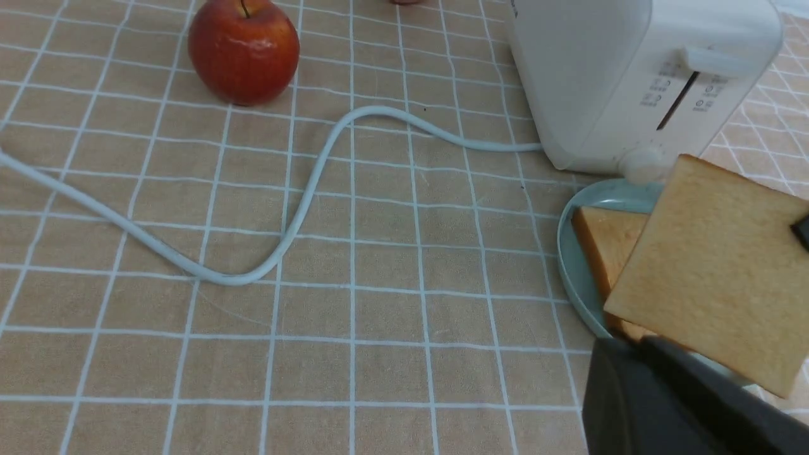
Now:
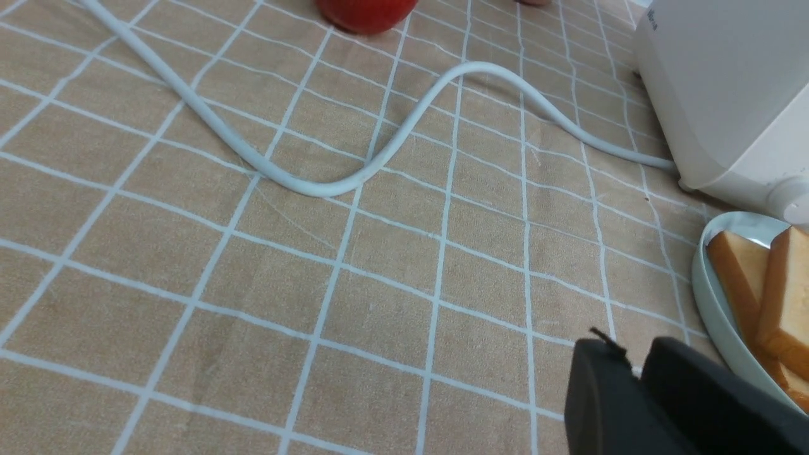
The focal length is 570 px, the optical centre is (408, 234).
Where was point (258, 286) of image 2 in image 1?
[217, 374]
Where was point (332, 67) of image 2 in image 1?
[238, 148]
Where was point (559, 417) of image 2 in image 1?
[452, 405]
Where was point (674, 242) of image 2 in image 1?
[545, 222]
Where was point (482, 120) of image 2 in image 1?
[374, 156]
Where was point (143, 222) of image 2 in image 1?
[124, 350]
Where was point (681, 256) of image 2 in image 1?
[551, 234]
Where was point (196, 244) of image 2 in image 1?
[166, 355]
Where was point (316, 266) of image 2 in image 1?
[257, 344]
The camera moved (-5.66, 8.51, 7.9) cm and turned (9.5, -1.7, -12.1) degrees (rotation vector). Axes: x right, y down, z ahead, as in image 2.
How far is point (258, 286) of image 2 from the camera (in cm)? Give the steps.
Match in image 1: (217, 374)
Lens distortion: small
Corrected for the turn = (217, 374) rotated by (-9.5, 1.7, 12.1) degrees = (190, 432)
Disparity in y = 432 - 286 = 146 px
Pixels from centre = 432 - 234 = 198 px
Depth = (focal length × move down - pixels from centre × move ahead) / disparity = (570 × 8.51 - 198 × 7.9) / 146 = (4850.7 - 1564.2) / 146 = 3286.5 / 146 = 22.5 cm
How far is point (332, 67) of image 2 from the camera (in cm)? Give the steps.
Match in image 1: (238, 148)
Lens distortion: small
Corrected for the turn = (238, 148) rotated by (-9.5, 1.7, 12.1) degrees = (270, 212)
Disparity in y = 212 - 67 = 145 px
Pixels from centre = 212 - 234 = -22 px
Depth = (focal length × move down - pixels from centre × move ahead) / disparity = (570 × 8.51 - (-22) × 7.9) / 145 = (4850.7 - (-173.8)) / 145 = 5024.5 / 145 = 34.7 cm
